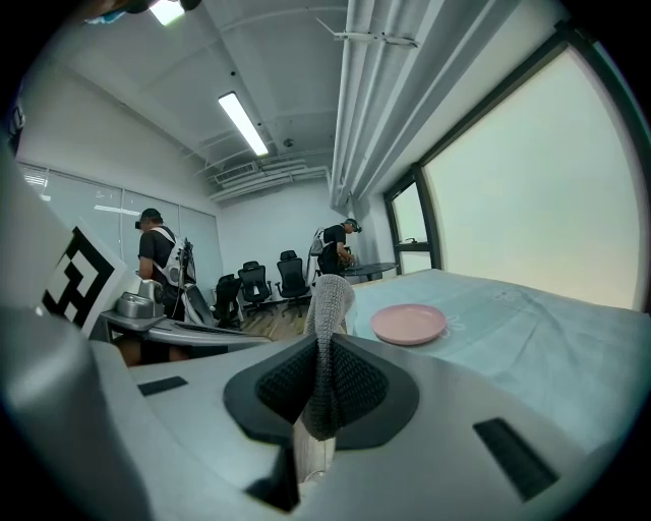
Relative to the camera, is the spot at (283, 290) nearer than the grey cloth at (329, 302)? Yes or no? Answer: no
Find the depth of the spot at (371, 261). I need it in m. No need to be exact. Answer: approx. 2.71 m
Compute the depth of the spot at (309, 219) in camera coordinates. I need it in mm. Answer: approx. 3245 mm
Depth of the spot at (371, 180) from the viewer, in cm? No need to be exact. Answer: approx. 194 cm
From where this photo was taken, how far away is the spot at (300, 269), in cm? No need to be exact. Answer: approx. 292 cm
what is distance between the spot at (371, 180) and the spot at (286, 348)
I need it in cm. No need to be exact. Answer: approx. 227 cm
